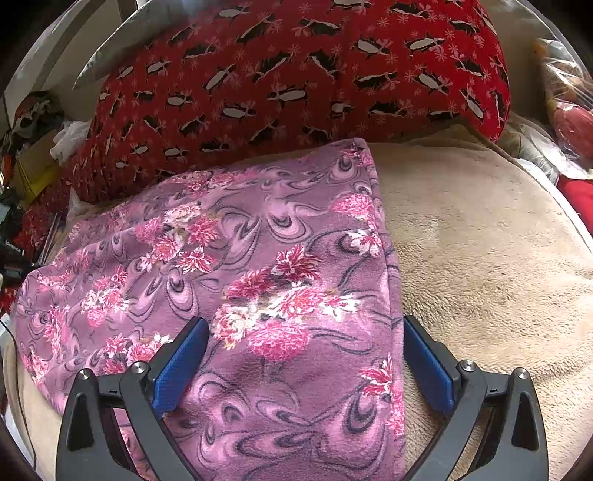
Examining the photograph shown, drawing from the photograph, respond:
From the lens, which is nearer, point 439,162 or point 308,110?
point 439,162

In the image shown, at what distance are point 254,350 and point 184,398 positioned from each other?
0.041 metres

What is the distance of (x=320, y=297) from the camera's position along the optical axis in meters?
0.099

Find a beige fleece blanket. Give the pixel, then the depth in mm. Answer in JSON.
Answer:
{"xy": [482, 259], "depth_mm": 106}

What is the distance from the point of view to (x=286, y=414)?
66 millimetres

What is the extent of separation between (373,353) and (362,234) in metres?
0.062

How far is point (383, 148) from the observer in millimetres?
234

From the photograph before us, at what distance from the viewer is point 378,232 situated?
117 millimetres

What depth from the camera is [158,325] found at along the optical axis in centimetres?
10.5

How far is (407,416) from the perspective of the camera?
0.070 metres

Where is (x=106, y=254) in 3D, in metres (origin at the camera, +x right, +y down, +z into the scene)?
(-0.177, 0.003, 0.151)

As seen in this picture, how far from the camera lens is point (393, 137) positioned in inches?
11.19

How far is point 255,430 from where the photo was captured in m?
0.064

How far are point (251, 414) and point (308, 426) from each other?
22 mm

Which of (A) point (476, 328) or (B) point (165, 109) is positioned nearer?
(A) point (476, 328)

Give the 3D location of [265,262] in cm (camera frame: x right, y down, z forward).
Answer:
(-1.8, 0.6, 11.7)

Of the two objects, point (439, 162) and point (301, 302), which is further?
point (439, 162)

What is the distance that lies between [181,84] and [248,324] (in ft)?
1.207
